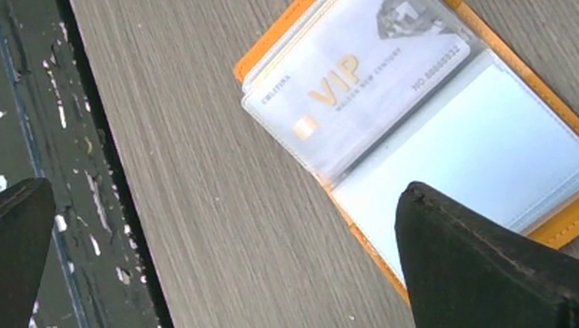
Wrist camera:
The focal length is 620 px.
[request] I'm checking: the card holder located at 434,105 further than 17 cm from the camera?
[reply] yes
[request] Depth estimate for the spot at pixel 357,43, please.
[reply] 26.7 cm
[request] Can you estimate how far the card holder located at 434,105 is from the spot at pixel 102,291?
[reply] 23.3 cm
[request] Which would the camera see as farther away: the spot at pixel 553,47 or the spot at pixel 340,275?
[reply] the spot at pixel 340,275
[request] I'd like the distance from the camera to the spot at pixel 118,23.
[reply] 37.0 cm
